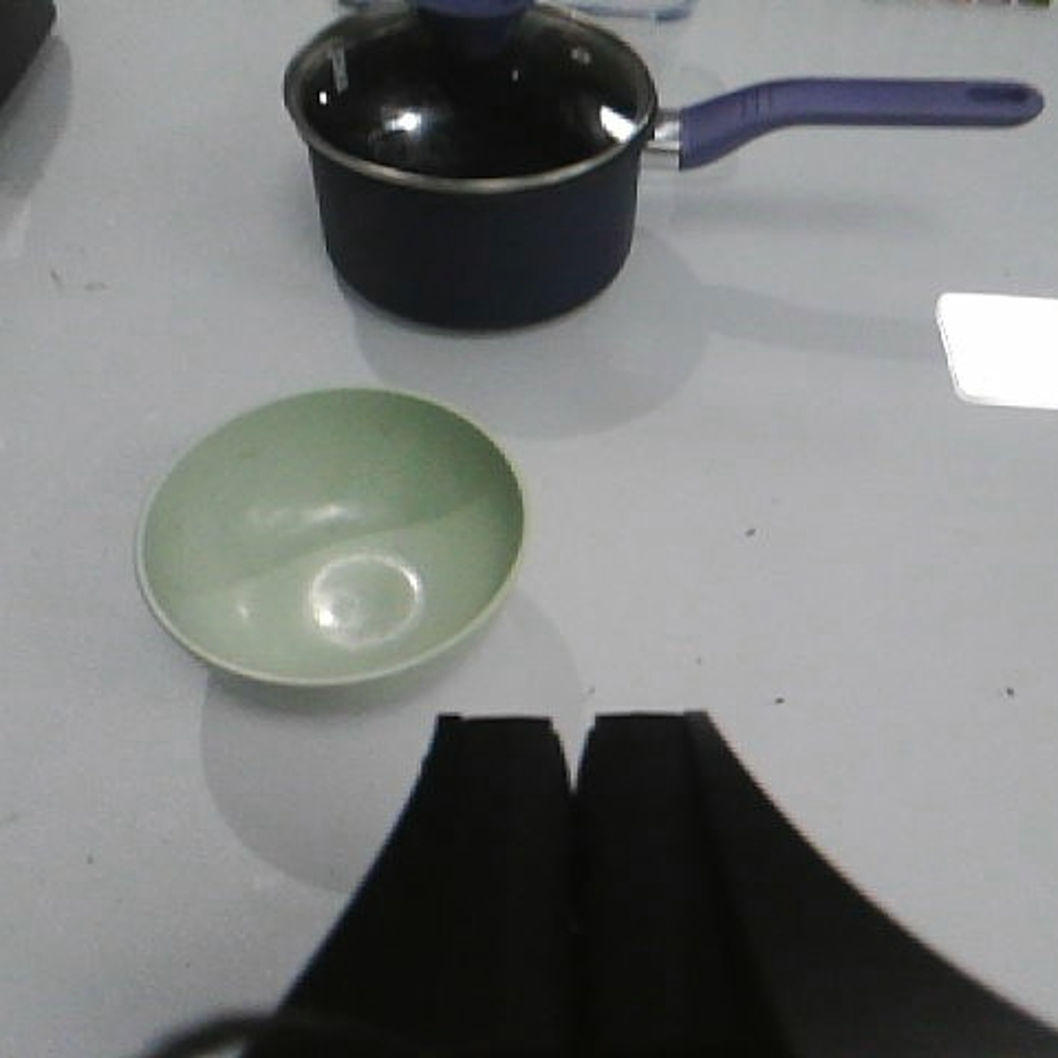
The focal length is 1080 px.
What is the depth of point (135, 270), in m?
0.556
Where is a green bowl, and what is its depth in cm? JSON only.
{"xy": [331, 538], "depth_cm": 45.6}
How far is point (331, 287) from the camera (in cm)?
55.6
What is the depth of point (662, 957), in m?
0.085
